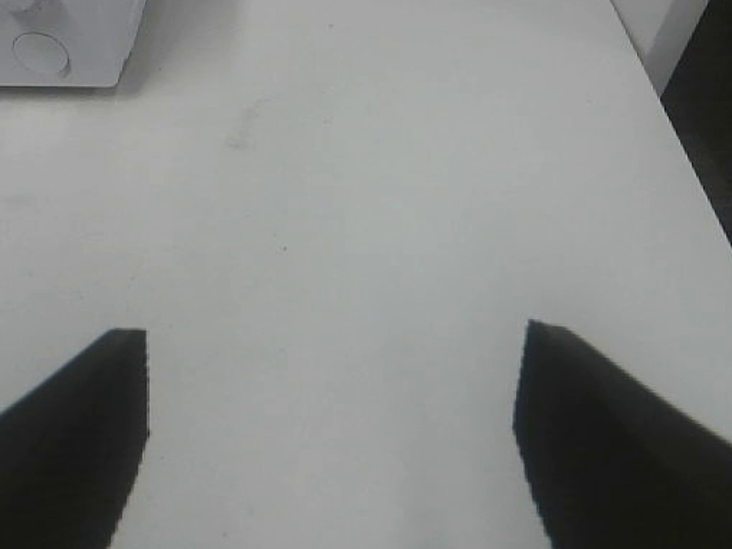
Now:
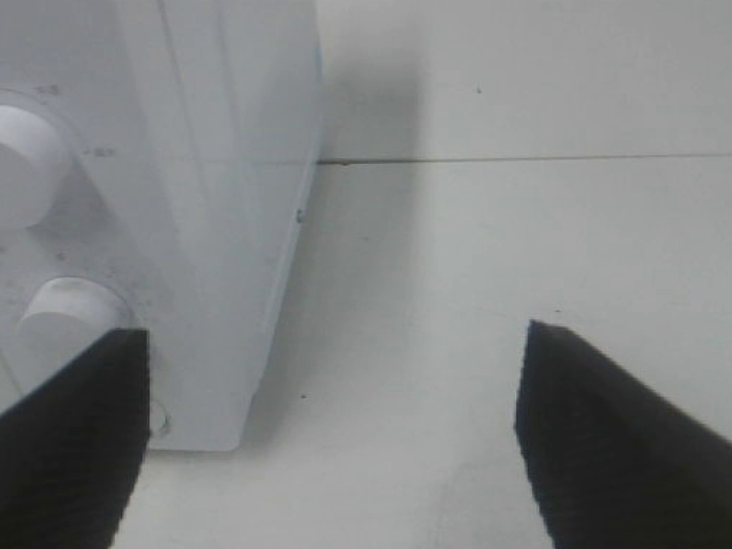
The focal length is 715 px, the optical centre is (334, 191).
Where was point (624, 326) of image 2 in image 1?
[372, 33]
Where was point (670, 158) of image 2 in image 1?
out of view
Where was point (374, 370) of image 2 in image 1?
[208, 56]
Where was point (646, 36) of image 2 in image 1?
out of view
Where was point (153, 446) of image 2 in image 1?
[57, 84]
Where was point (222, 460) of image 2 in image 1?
[105, 101]
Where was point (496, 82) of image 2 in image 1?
out of view
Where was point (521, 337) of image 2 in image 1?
[306, 38]
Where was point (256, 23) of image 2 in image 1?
out of view
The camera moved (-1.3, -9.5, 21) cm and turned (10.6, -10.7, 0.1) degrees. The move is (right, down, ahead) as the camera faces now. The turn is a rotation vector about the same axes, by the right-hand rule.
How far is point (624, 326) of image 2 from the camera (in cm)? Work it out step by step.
Match in image 1: (372, 33)
Lens distortion: small
Corrected for the turn = (372, 33) rotated by (-10.6, 10.7, -0.1) degrees = (507, 166)
Disparity in y = 166 − 326 = -160 px
Pixels from centre = 166 − 191 = -25 px
Depth = (focal length × move down − pixels from centre × move ahead) ÷ disparity = (715 × (-9.5) − (-25) × 21) ÷ (-160) = (-6792.5 − (-525)) ÷ (-160) = -6267.5 ÷ (-160) = 39.2 cm
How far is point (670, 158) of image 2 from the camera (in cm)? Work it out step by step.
Match in image 1: out of view, so can't triangulate
Estimated depth ≈ 51.0 cm
